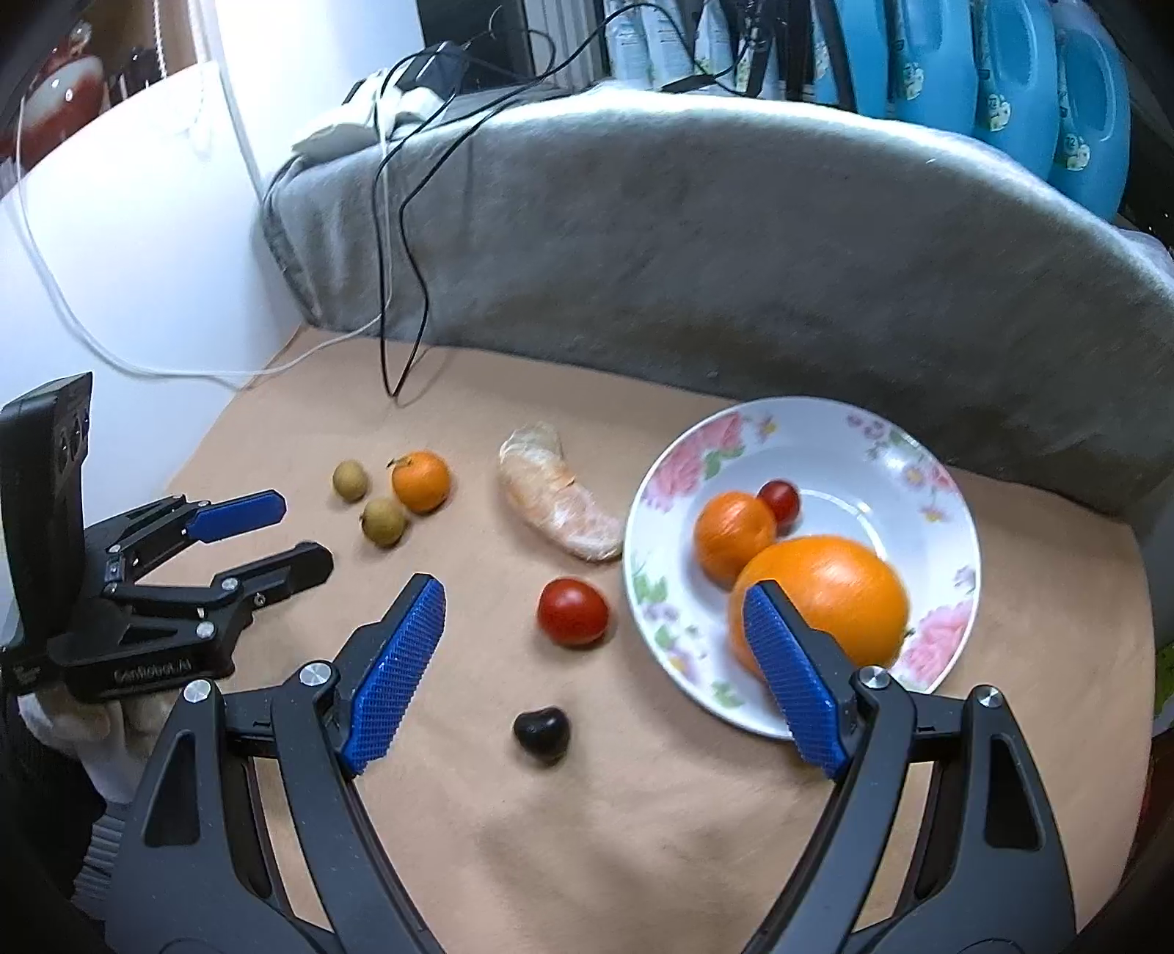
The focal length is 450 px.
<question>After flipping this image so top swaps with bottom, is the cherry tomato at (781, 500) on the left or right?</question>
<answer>right</answer>
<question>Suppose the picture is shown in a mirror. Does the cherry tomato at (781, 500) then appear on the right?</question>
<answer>no</answer>
